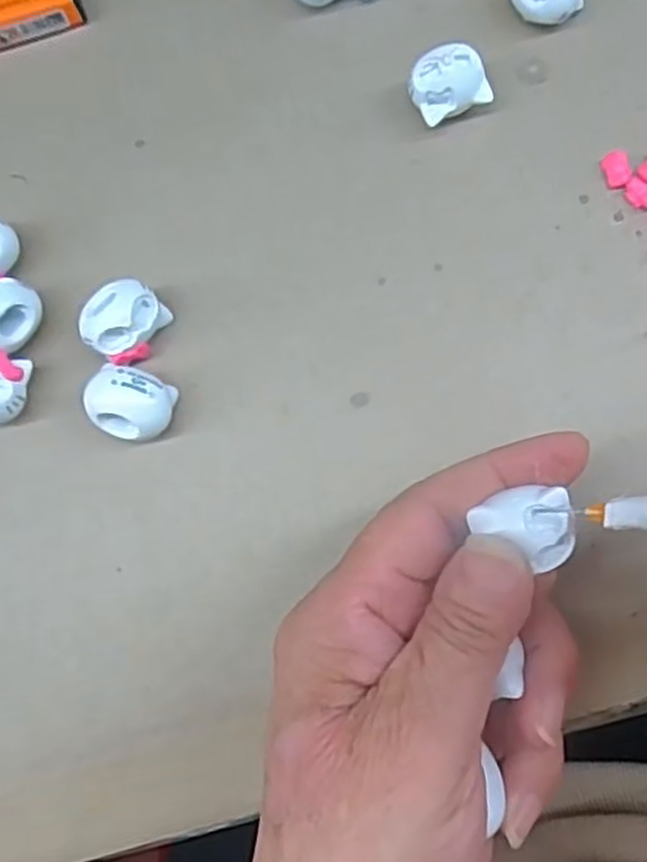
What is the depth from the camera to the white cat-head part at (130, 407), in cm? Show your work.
Edge pixels: (87, 383), (170, 425)
Real size across the line of sight ≈ 2.9 cm
Size in pixels = √((170 - 87)² + (425 - 383)²) = 93 px
Focal length ≈ 790 px
Depth = focal length · real size / size in pixels = 790 · 2.9 / 93 = 24.6 cm
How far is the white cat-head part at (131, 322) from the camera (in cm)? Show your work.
Edge pixels: (86, 344), (153, 291)
Real size across the line of sight ≈ 2.8 cm
Size in pixels = √((153 - 86)² + (344 - 291)²) = 85 px
Depth = focal length · real size / size in pixels = 790 · 2.8 / 85 = 26.0 cm
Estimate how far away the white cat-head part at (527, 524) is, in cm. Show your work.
Edge pixels: (468, 530), (575, 530)
Real size across the line of sight ≈ 2.6 cm
Size in pixels = 575 - 468 = 107 px
Depth = focal length · real size / size in pixels = 790 · 2.6 / 107 = 19.2 cm
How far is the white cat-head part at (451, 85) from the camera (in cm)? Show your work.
Edge pixels: (410, 98), (484, 66)
Real size across the line of sight ≈ 2.8 cm
Size in pixels = √((484 - 410)² + (98 - 66)²) = 81 px
Depth = focal length · real size / size in pixels = 790 · 2.8 / 81 = 27.3 cm
